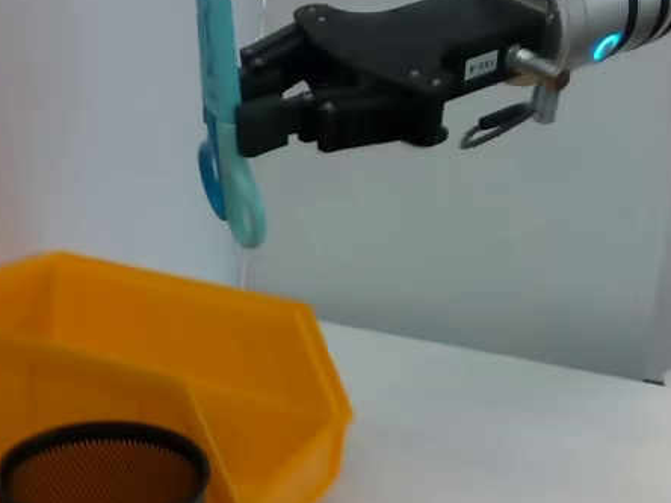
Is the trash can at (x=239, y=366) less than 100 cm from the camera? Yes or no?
yes
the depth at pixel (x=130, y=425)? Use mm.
About 399 mm from the camera.
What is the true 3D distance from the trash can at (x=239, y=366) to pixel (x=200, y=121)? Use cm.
That's roughly 29.7 cm.
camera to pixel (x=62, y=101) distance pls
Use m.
Approximately 0.585 m.
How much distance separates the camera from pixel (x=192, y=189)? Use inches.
I'd estimate 31.2 in.
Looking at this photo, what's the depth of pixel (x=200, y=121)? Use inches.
It's roughly 30.5 in from the lens.
